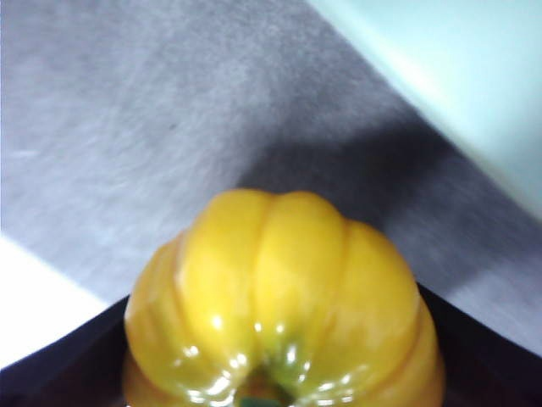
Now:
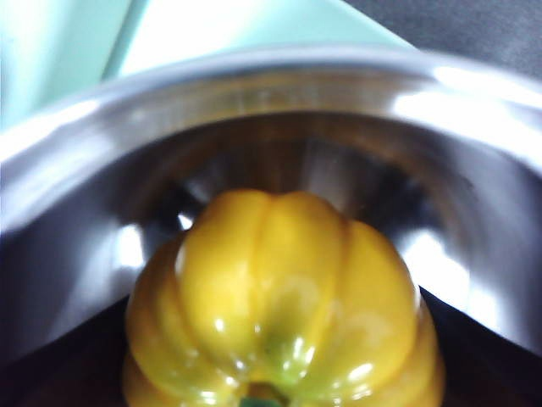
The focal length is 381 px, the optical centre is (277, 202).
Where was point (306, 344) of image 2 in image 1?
moved
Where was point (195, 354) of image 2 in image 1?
moved
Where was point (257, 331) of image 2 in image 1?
moved
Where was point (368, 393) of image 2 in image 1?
moved
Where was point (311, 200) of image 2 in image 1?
moved
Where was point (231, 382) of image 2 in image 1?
moved
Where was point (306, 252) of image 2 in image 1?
moved
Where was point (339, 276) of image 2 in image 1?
moved
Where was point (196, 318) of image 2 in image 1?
moved
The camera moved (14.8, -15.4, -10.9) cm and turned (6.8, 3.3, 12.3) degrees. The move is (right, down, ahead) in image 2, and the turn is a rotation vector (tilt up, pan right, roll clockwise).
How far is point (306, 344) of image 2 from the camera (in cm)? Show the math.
In image 1: it moved, so can't triangulate
Depth by eye ≈ 7.4 cm
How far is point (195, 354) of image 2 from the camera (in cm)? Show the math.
In image 1: it moved, so can't triangulate
Depth by eye ≈ 7.5 cm
